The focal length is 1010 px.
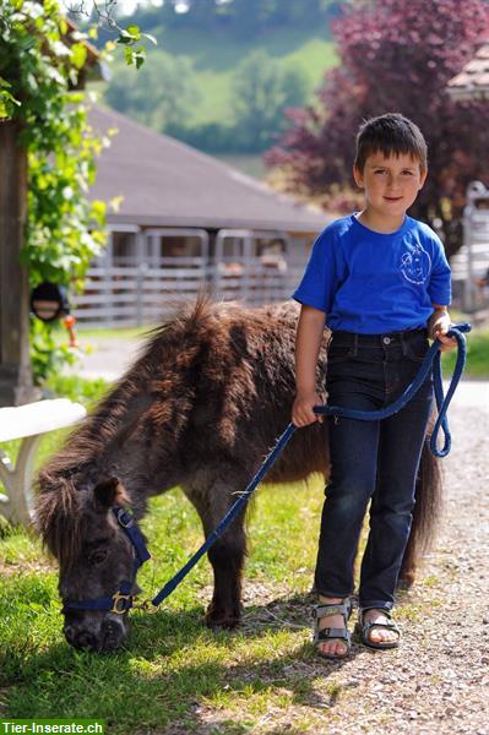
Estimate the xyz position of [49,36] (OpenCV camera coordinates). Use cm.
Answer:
(-143, -243, 739)

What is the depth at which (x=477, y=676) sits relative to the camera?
12.5 feet

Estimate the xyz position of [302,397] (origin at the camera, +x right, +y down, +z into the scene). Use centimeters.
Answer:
(23, 12, 396)

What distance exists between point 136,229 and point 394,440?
1942cm

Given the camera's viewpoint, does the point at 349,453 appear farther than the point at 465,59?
No

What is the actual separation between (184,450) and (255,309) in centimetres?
97

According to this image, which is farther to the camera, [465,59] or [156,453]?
[465,59]

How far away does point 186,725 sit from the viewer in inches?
132

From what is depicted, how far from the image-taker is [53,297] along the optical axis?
8391 millimetres

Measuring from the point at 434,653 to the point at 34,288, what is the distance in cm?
538

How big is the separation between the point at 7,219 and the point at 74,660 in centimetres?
515

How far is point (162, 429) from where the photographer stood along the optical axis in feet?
13.8

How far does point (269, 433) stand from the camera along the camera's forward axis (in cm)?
457

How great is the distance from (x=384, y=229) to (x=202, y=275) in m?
19.9

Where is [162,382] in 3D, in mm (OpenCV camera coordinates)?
(-353, 66, 4336)

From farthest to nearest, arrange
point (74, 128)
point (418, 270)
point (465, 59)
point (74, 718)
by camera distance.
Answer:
point (465, 59) > point (74, 128) > point (418, 270) > point (74, 718)

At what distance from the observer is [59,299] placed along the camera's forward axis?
8422 mm

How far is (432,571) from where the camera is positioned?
519cm

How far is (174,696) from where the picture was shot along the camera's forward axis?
11.8ft

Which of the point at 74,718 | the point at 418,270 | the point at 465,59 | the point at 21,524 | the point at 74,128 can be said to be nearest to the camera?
the point at 74,718

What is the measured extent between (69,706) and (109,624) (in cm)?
43

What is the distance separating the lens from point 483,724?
3361 millimetres

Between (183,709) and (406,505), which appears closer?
(183,709)
